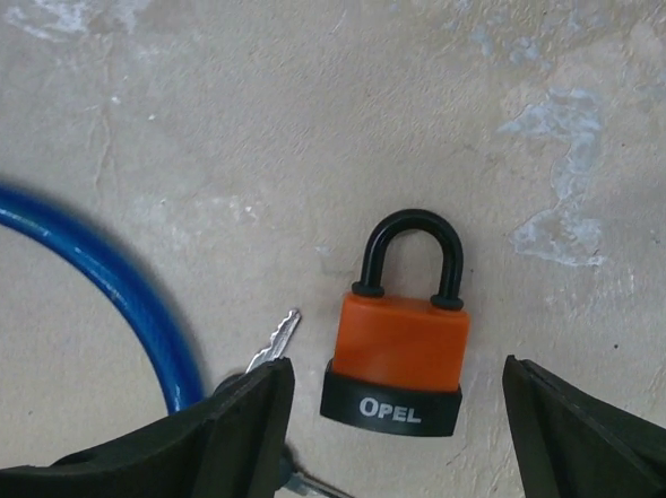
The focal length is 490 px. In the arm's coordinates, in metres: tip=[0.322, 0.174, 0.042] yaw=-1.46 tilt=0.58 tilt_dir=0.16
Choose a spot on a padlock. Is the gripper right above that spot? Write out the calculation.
Padlock: at (391, 394)
Spot straight below the gripper: (400, 354)
Gap right in the picture ≈ -0.002 m
Gap up in the picture ≈ -0.012 m
Picture right, in the arm's axes = (cos(yaw), sin(yaw)) = (cos(-1.46), sin(-1.46)) = (0.111, -0.994)
Picture up, in the arm's axes = (-sin(yaw), cos(yaw)) = (0.994, 0.111)
Move = gap right × picture right + gap up × picture up = -0.002 × (0.111, -0.994) + (-0.012) × (0.994, 0.111) = (-0.012, 0.001) m
Target = tip + move = (0.322, 0.174) + (-0.012, 0.001) = (0.310, 0.175) m
Distance to move = √((-0.012)² + 0.001²) = 0.012 m
Lined up (within 0.02 m)? 0.012 < 0.02, so yes
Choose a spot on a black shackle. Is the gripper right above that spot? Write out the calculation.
Black shackle: at (412, 219)
Spot straight below the gripper: (400, 354)
Gap right in the picture ≈ 0.004 m
Gap up in the picture ≈ 0.042 m
Picture right, in the arm's axes = (cos(yaw), sin(yaw)) = (cos(-1.46), sin(-1.46)) = (0.111, -0.994)
Picture up, in the arm's axes = (-sin(yaw), cos(yaw)) = (0.994, 0.111)
Move = gap right × picture right + gap up × picture up = 0.004 × (0.111, -0.994) + 0.042 × (0.994, 0.111) = (0.042, 0.001) m
Target = tip + move = (0.322, 0.174) + (0.042, 0.001) = (0.364, 0.175) m
Distance to move = √(0.042² + 0.001²) = 0.042 m
Lined up (within 0.02 m)? 0.042 ≥ 0.02, so no
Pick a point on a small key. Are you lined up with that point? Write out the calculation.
Small key: at (299, 480)
Spot straight below the gripper: (400, 354)
Gap right in the picture ≈ -0.041 m
Gap up in the picture ≈ -0.061 m
Picture right, in the arm's axes = (cos(yaw), sin(yaw)) = (cos(-1.46), sin(-1.46)) = (0.111, -0.994)
Picture up, in the arm's axes = (-sin(yaw), cos(yaw)) = (0.994, 0.111)
Move = gap right × picture right + gap up × picture up = -0.041 × (0.111, -0.994) + (-0.061) × (0.994, 0.111) = (-0.065, 0.034) m
Target = tip + move = (0.322, 0.174) + (-0.065, 0.034) = (0.257, 0.208) m
Distance to move = √((-0.065)² + 0.034²) = 0.073 m
Lined up (within 0.02 m)? 0.073 ≥ 0.02, so no
